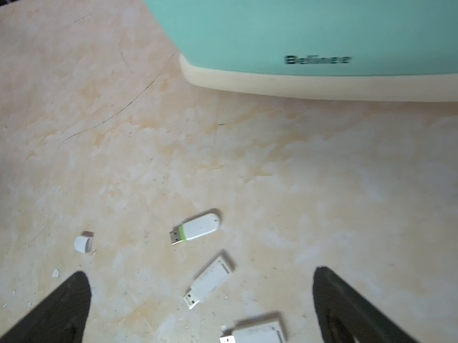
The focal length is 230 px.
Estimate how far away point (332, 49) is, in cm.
15.9
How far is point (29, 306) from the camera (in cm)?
30.1
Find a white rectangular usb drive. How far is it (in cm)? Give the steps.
Pixel: (213, 276)
Edges: (185, 302), (227, 263)
Size in pixels = sqrt((227 - 185)**2 + (302 - 263)**2) = 57 px
Actual size ~ 5.6 cm
Distance from the camera = focal length * actual size / size in pixels = 230 * 5.6 / 57 = 22.6 cm
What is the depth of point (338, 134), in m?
0.207
